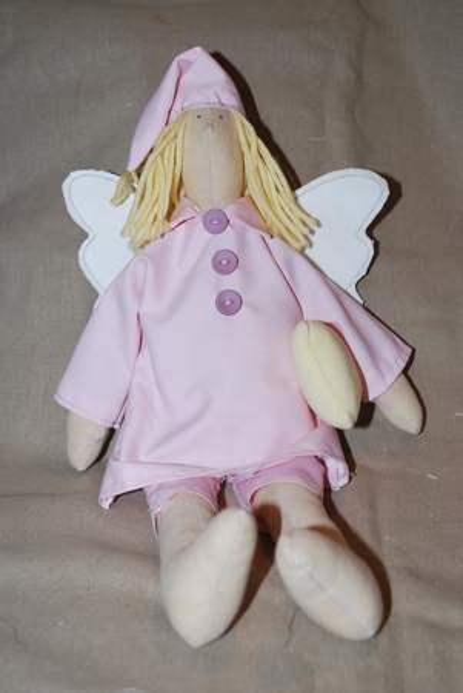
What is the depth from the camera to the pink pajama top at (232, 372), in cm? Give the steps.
Opposite edges: (73, 353), (410, 353)
True size across the line of sight ≈ 22.0 cm
Size in pixels = 410 - 73 = 337 px
Focal length ≈ 980 px
Depth = focal length · true size / size in pixels = 980 · 22.0 / 337 = 64.0 cm
